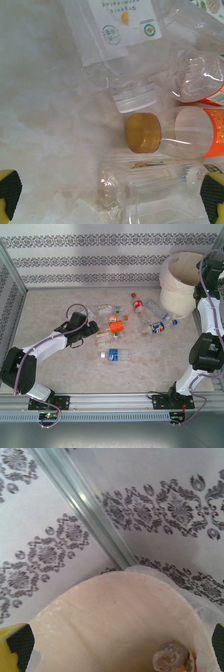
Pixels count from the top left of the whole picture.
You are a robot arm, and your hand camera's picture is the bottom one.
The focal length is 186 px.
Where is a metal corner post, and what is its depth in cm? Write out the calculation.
Location: (85, 509)
Edges: (74, 511), (94, 497)
Apparent size = √((94 − 74)² + (511 − 497)²) = 24 px
Actual size ≈ 4.2 cm
Distance = focal length × actual size ÷ apparent size = 186 × 4.2 ÷ 24 = 32.6 cm
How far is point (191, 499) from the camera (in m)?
0.166
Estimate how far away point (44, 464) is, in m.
0.272
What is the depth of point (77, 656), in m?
0.303
